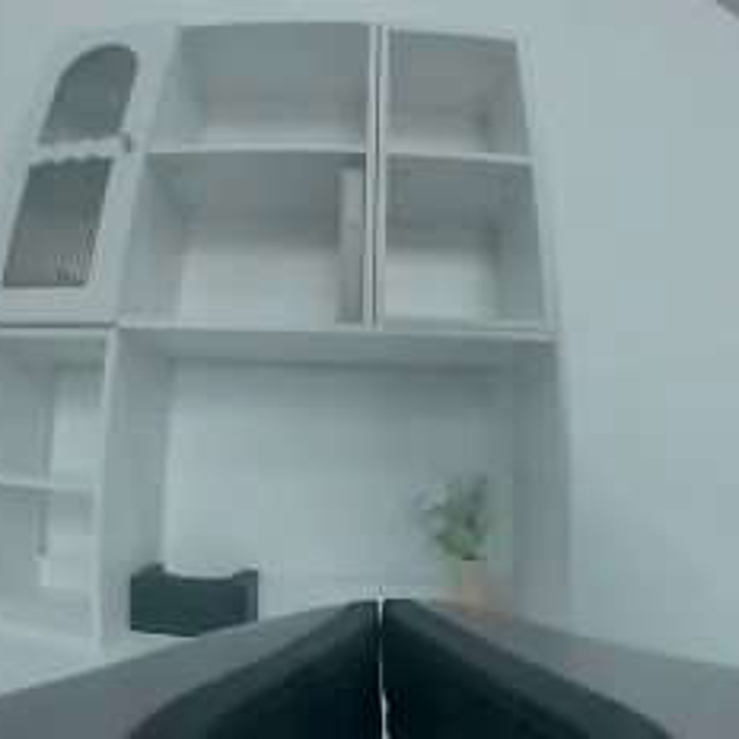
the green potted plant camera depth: 81.1 cm
